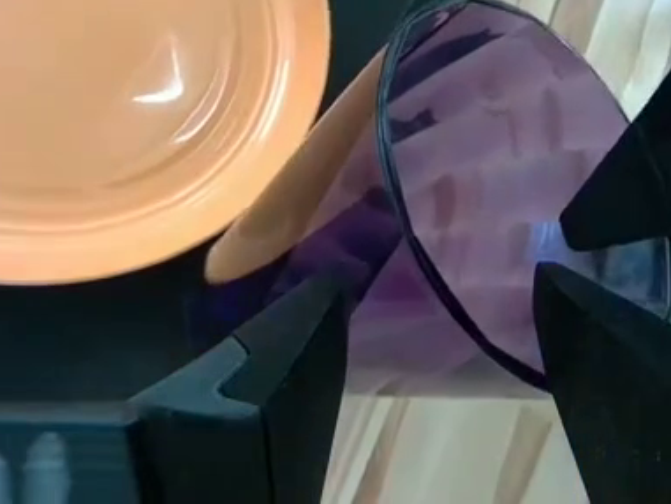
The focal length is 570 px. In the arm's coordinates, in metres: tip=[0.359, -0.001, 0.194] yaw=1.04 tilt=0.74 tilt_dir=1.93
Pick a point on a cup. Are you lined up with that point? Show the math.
Cup: pixel (490, 196)
Where the gripper would land if lowered vertically: (213, 302)
Offset right in the picture ≈ 0.040 m
Offset up in the picture ≈ 0.028 m
Picture right, in the arm's axes = (cos(yaw), sin(yaw)) = (cos(1.04), sin(1.04)) = (0.506, 0.862)
Picture up, in the arm's axes = (-sin(yaw), cos(yaw)) = (-0.862, 0.506)
Move = offset right * picture right + offset up * picture up = 0.040 * (0.506, 0.862) + 0.028 * (-0.862, 0.506) = (-0.004, 0.049) m
New position = tip + move = (0.359, -0.001) + (-0.004, 0.049) = (0.355, 0.048) m
Length of the move = sqrt((-0.004)^2 + 0.049^2) = 0.049 m
Lined up (within 0.02 m)? 0.049 >= 0.02, so no
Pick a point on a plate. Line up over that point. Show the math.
Plate: pixel (60, 64)
Where the gripper would land if lowered vertically: (213, 302)
Offset right in the picture ≈ -0.077 m
Offset up in the picture ≈ 0.106 m
Picture right, in the arm's axes = (cos(yaw), sin(yaw)) = (cos(1.04), sin(1.04)) = (0.506, 0.862)
Picture up, in the arm's axes = (-sin(yaw), cos(yaw)) = (-0.862, 0.506)
Move = offset right * picture right + offset up * picture up = -0.077 * (0.506, 0.862) + 0.106 * (-0.862, 0.506) = (-0.130, -0.013) m
New position = tip + move = (0.359, -0.001) + (-0.130, -0.013) = (0.229, -0.014) m
Length of the move = sqrt((-0.130)^2 + (-0.013)^2) = 0.131 m
Lined up before the move (within 0.02 m)? 0.131 >= 0.02, so no
